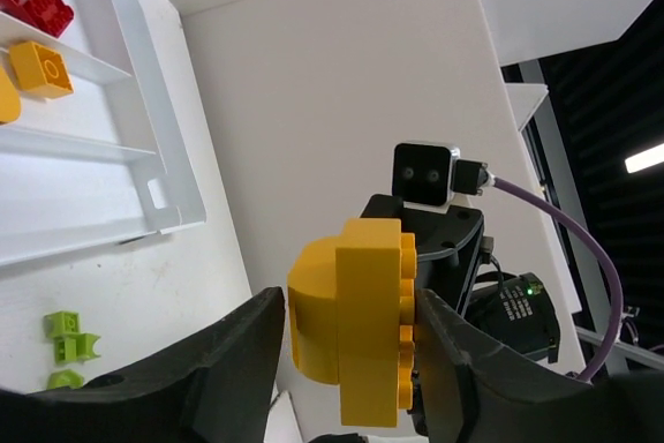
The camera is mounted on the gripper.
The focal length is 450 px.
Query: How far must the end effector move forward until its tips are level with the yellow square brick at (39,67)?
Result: 225mm
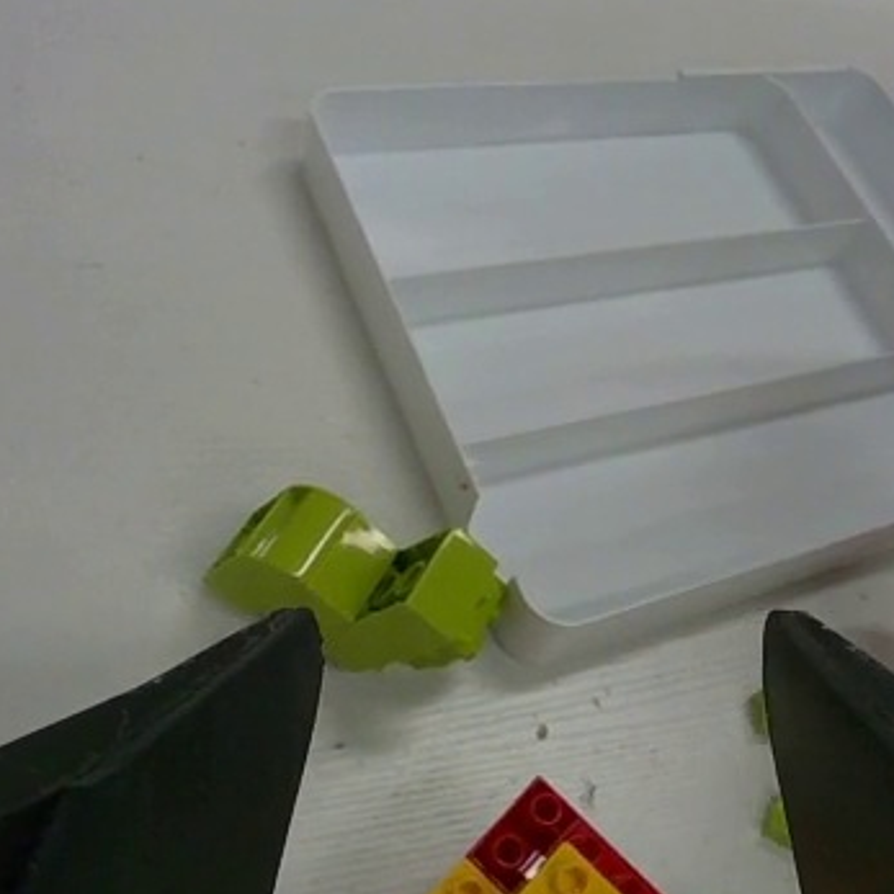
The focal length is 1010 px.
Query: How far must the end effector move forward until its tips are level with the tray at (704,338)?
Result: 285mm
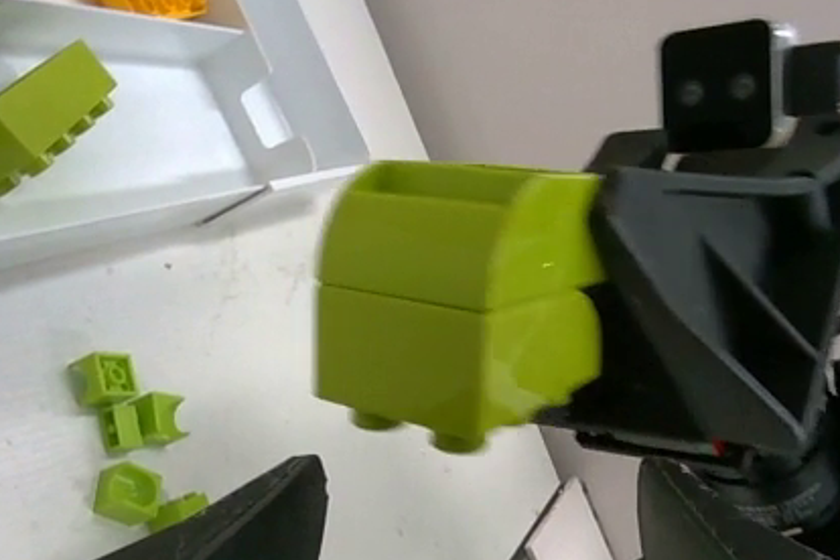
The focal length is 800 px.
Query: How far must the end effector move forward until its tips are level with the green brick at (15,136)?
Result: 132mm
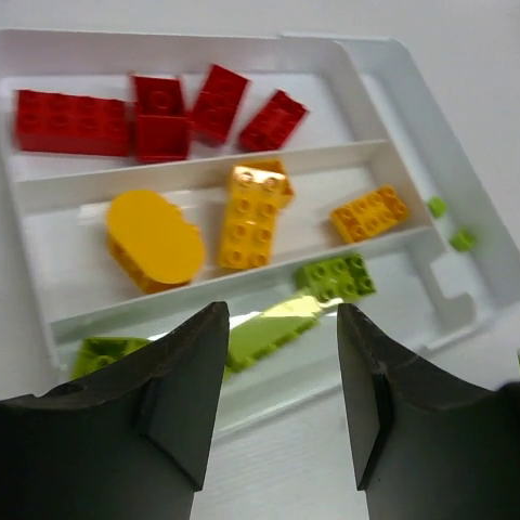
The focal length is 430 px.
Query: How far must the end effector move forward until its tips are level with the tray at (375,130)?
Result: 228mm
